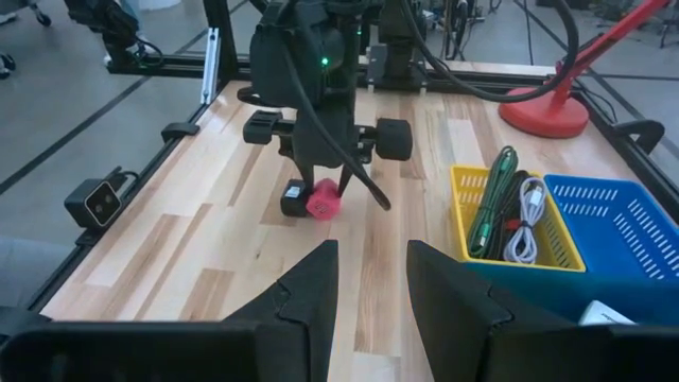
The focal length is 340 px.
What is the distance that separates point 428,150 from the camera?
0.563 m

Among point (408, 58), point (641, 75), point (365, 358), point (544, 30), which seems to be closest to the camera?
point (365, 358)

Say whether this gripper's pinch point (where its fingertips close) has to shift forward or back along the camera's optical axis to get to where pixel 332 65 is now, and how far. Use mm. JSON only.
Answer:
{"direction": "forward", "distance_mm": 161}

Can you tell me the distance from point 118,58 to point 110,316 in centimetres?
63.1

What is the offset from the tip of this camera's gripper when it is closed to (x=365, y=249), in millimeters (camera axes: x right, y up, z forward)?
(19, -48, 299)

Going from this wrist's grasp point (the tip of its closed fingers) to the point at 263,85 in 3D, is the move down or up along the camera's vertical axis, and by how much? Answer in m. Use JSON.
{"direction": "up", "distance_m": 0.105}

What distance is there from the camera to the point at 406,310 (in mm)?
350

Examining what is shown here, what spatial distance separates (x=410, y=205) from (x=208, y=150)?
1.076ft

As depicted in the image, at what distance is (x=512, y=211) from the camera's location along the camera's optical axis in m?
0.397

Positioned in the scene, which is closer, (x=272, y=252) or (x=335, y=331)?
(x=335, y=331)

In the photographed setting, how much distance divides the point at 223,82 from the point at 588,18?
504.2 cm

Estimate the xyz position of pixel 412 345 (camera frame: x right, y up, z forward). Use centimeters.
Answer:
(6.7, -14.3, 32.4)

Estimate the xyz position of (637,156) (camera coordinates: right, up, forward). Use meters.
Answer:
(0.462, 0.057, 0.534)

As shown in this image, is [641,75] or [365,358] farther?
[641,75]

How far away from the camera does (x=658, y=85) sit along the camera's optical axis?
2881mm

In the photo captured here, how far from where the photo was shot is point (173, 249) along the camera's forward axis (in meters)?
0.402

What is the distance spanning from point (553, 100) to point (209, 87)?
0.644 m

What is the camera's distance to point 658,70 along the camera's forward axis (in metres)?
3.097

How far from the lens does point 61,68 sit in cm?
279.6

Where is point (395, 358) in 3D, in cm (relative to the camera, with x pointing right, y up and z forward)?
(5.0, -15.0, 31.5)

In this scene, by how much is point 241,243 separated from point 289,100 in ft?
0.671

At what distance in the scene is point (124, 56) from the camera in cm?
74.1

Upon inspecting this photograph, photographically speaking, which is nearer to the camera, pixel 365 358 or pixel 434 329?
pixel 434 329

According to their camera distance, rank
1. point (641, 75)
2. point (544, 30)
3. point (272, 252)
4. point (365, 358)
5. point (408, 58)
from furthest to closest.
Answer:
point (544, 30), point (641, 75), point (408, 58), point (272, 252), point (365, 358)

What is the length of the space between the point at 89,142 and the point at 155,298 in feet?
7.054

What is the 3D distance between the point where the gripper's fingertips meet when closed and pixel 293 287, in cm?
4.2

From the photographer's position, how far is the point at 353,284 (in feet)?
1.220
